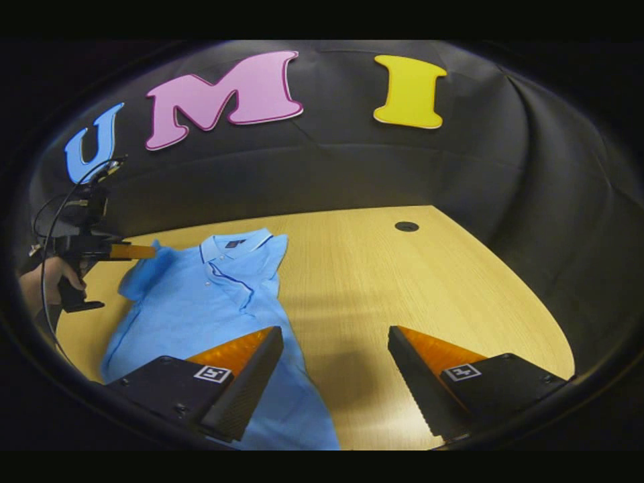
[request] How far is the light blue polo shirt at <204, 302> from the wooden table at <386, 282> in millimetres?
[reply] 296
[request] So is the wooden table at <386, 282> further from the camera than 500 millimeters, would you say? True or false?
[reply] false
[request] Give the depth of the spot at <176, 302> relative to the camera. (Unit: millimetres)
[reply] 273
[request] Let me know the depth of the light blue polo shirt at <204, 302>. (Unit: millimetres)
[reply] 277
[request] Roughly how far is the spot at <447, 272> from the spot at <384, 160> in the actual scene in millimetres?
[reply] 341
